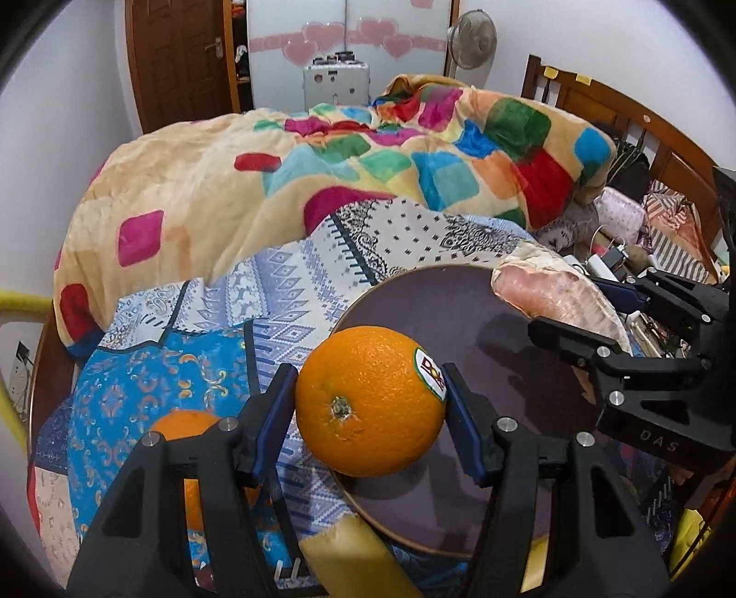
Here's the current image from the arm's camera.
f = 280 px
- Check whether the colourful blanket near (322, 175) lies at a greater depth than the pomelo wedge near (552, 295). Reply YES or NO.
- YES
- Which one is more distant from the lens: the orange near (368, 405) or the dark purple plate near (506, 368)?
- The dark purple plate is the more distant one.
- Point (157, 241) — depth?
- About 31.3 cm from the camera.
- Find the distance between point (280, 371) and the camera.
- 10.4 cm, roughly.
